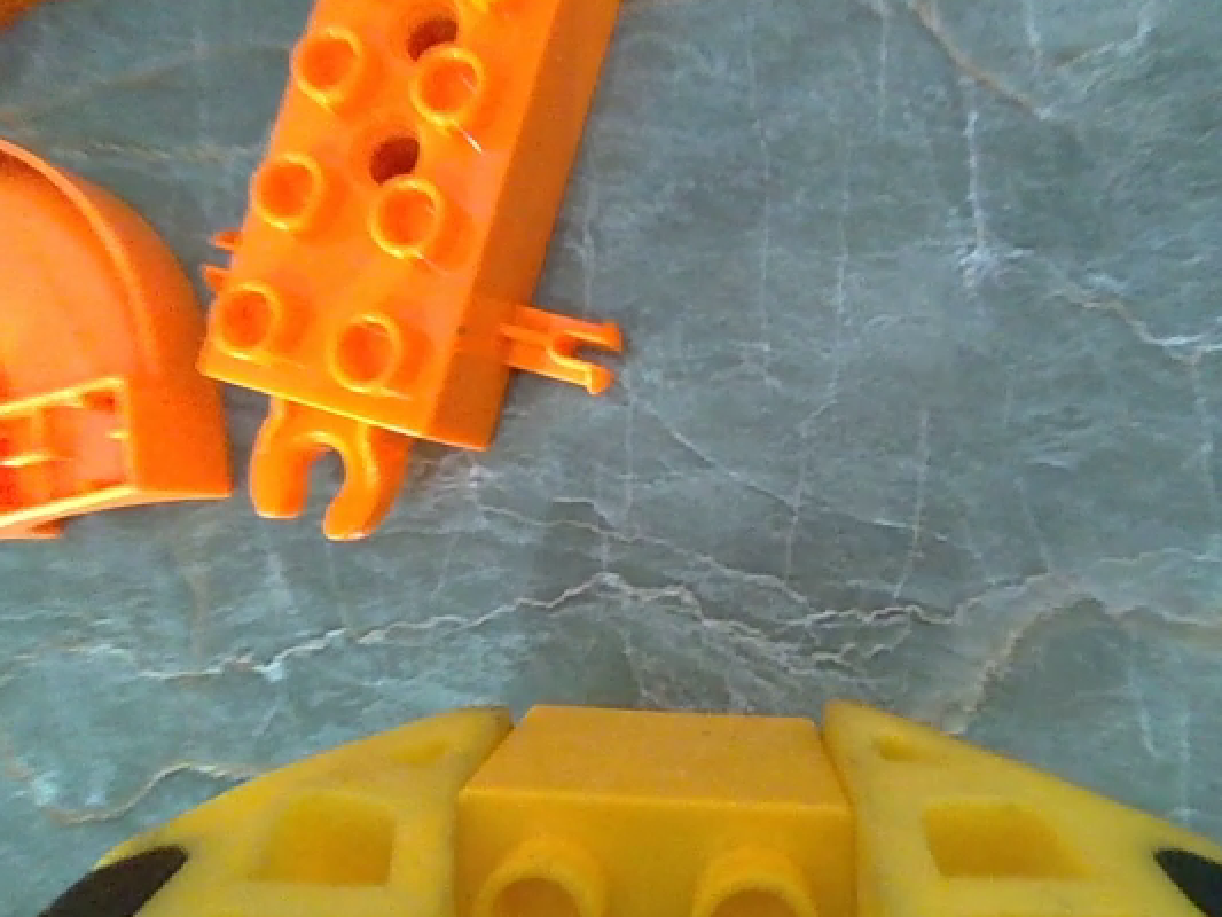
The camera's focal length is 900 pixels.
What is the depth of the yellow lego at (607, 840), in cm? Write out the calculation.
Real size ≈ 3.0 cm
Edge pixels: (457, 840), (854, 840)
Size in the image = 854 - 457 = 397 px
Depth = focal length * real size / size in the image = 900 * 3.0 / 397 = 6.8 cm
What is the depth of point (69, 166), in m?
0.139
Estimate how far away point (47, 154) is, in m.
0.141
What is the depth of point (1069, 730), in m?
0.102
